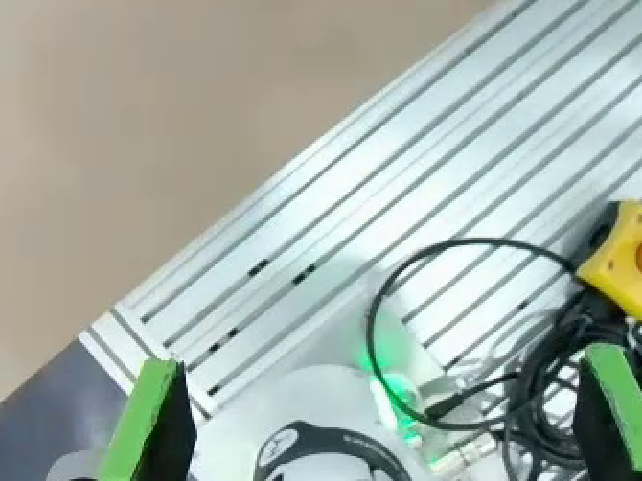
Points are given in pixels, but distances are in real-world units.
Any idea how far pixel column 537, row 206 is from pixel column 52, row 405? No need to be exact. Use a full sentence.
The vector from pixel column 537, row 206 to pixel column 52, row 405 has a length of 120 cm.
Is pixel column 290, row 307 less than 80 cm out from the lens? Reply YES or NO.
YES.
Need depth of pixel column 319, row 305 from the camera. No need to be exact. Use a full sentence.
Pixel column 319, row 305 appears at a camera distance of 61 cm.
Does the gap between the lens and pixel column 635, row 311 exceed 40 cm? Reply YES or NO.
YES.
